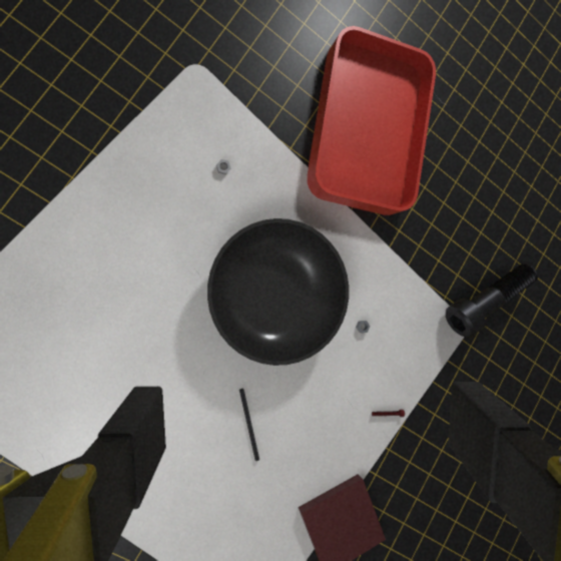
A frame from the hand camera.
For a straight-on approach to the nut seen at (223, 162), what lateral and vertical repositioning does the gripper need first? left 1.9 inches, then up 3.9 inches
By how much, and which way, is the driver bit off to the side of the gripper? left 1.2 inches
how far in front of the tool tip is the driver bit, along the approach 6.9 inches
Euclidean distance, fingertips → the bowl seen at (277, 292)? 7.8 inches
So is pixel (105, 79) left of the fingers, or right of them? left
Should the gripper go up or down in the onboard camera view so it's aimed squarely at the tile? down
Relative to the hand, does the tray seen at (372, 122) fall on the left or right? right
